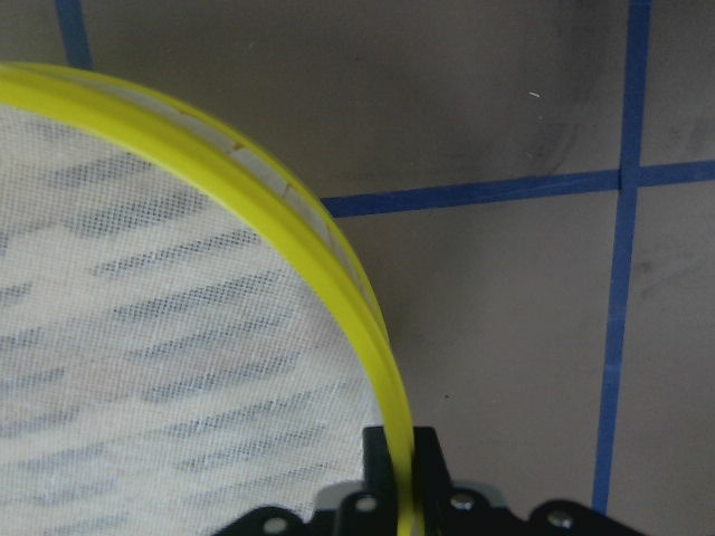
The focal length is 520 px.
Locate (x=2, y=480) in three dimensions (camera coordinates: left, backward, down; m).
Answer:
(0.118, -0.166, 0.070)

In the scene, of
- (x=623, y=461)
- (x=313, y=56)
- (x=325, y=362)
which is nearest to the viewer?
(x=325, y=362)

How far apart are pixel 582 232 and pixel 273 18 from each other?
0.571 ft

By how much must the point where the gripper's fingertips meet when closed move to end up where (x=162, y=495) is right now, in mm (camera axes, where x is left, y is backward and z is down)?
(78, -12, 17)

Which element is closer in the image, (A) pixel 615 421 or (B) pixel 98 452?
(B) pixel 98 452

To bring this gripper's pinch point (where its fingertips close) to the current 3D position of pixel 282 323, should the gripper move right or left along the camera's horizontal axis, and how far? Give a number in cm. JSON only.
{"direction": "left", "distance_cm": 3.5}

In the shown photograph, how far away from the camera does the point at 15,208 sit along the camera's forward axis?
138mm

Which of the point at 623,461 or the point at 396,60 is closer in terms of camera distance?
the point at 396,60

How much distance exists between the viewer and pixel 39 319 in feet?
0.50

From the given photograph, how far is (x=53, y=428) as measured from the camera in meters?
0.16

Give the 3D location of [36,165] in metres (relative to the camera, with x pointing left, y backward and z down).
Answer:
(0.085, -0.134, -0.026)

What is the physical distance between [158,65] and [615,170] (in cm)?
21.2

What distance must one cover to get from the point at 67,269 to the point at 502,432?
23.2 centimetres

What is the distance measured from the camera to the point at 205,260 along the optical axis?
147 mm

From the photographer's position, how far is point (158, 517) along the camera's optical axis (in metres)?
0.17

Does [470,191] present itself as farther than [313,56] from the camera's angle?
Yes

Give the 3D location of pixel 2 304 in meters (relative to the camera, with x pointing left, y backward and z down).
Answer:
(0.105, -0.149, 0.012)

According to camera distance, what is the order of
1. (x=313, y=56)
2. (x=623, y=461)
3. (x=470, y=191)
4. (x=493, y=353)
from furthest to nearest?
1. (x=623, y=461)
2. (x=493, y=353)
3. (x=470, y=191)
4. (x=313, y=56)

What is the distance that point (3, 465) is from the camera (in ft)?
0.54

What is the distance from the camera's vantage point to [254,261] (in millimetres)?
147

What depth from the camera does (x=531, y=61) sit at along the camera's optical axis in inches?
8.98

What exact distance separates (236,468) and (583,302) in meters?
0.19

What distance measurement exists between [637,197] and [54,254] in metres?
0.25

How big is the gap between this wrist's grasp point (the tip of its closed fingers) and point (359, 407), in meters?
0.02

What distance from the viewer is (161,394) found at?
16.0cm

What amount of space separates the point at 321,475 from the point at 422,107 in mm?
157

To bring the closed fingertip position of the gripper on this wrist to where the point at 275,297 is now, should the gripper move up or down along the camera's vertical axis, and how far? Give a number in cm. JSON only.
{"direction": "up", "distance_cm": 5.0}
